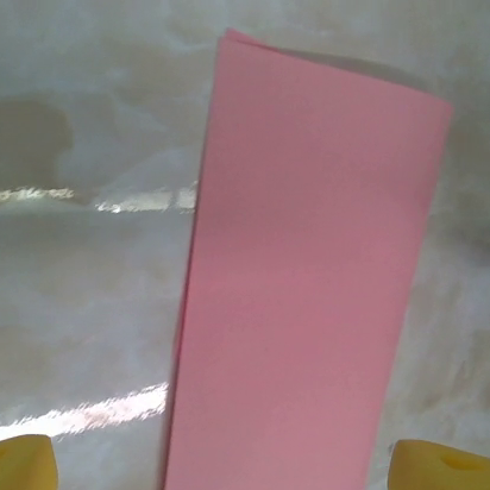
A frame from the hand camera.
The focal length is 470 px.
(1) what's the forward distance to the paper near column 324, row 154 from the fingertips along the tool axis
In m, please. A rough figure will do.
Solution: About 0.10 m.
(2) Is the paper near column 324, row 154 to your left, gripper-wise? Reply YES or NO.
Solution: NO.
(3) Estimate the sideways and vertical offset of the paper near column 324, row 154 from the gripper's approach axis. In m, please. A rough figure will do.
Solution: Right: 0.04 m, then up: 0.04 m.
